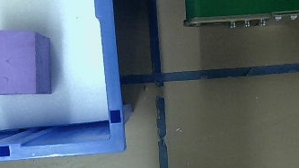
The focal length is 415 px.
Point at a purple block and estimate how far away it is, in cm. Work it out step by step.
Pixel: (12, 62)
Endpoints: (11, 31), (11, 94)
Size in the image = 94 - 31 = 63 px
Physical size ≈ 5.8 cm
Distance from the camera = focal length · physical size / size in the image = 415 · 5.8 / 63 = 38.2 cm
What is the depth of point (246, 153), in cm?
47.4
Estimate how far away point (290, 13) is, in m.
0.393
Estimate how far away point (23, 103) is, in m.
0.445
